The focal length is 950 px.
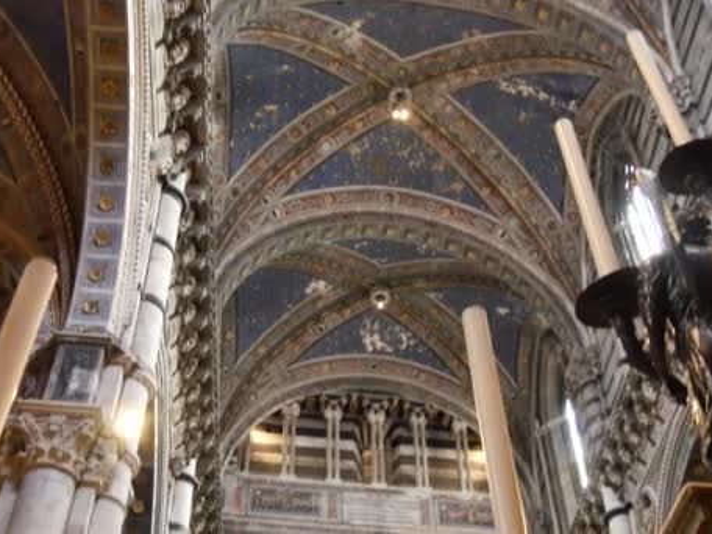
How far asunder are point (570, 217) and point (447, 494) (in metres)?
5.18

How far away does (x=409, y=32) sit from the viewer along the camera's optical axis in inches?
492

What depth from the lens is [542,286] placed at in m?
13.0

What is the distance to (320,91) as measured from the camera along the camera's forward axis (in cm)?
1286

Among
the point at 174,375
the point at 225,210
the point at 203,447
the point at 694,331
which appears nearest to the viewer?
the point at 694,331

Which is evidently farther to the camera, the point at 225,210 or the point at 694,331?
the point at 225,210

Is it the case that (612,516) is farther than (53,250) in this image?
Yes

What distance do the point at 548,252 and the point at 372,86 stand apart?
3332 mm

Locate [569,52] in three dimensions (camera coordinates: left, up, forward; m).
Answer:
(-2.65, 2.67, 11.76)

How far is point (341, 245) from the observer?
48.4 ft

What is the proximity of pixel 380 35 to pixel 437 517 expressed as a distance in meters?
7.54

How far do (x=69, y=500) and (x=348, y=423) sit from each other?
38.2 ft

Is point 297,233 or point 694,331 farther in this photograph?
point 297,233

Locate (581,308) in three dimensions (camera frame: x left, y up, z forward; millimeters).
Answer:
(-659, -121, 2766)

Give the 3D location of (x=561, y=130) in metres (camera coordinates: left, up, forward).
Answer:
(-0.74, 0.49, 3.41)

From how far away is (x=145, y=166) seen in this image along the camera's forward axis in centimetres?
692

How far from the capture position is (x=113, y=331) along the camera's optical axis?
5982mm

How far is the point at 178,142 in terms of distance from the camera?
299 inches

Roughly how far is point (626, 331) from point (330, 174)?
10.9 meters

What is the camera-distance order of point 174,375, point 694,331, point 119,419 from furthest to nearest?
1. point 174,375
2. point 119,419
3. point 694,331

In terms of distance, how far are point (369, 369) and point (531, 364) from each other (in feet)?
9.27

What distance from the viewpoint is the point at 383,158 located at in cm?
1364

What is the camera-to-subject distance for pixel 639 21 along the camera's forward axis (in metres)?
10.5
